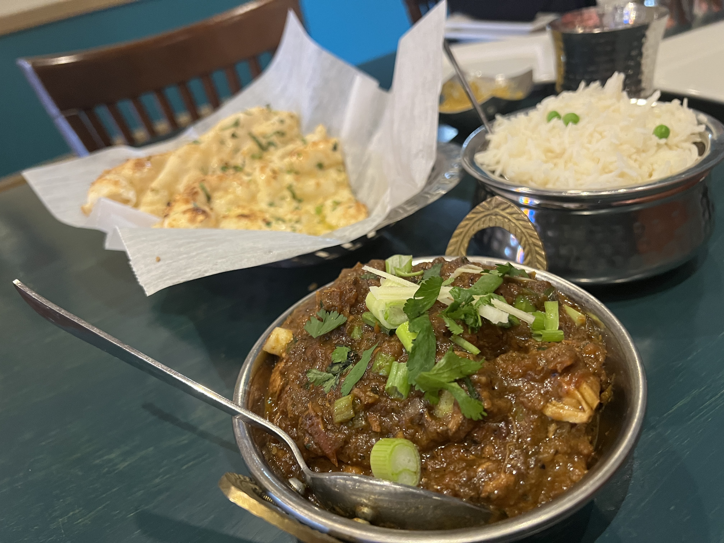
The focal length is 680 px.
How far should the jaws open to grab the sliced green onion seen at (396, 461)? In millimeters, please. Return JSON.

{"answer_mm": 16}

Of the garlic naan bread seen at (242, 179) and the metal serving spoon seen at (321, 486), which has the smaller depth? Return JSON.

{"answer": "metal serving spoon"}

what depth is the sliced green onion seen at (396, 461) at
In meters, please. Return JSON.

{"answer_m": 0.230}

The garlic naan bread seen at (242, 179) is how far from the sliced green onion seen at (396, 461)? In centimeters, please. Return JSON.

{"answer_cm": 32.7}

